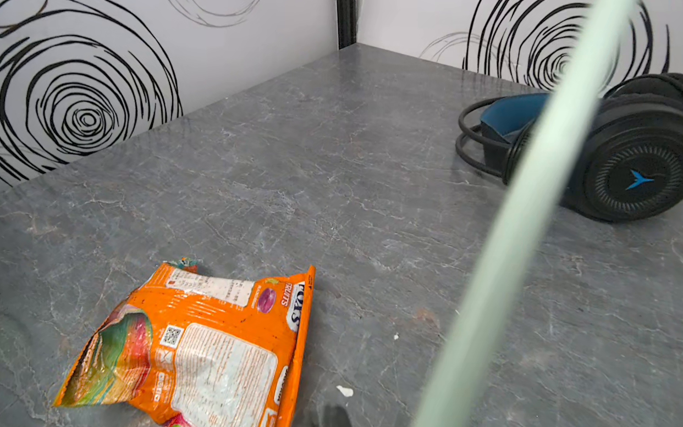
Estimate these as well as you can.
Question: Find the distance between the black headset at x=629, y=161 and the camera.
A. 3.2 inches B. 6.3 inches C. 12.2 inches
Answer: C

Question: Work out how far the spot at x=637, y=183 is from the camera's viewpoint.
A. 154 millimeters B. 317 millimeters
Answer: B

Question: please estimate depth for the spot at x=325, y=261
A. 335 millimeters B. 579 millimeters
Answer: A

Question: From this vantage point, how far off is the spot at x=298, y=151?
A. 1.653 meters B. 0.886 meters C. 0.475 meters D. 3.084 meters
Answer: C

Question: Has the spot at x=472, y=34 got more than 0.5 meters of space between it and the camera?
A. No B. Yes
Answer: B

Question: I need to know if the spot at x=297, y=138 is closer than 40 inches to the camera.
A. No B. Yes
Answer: B

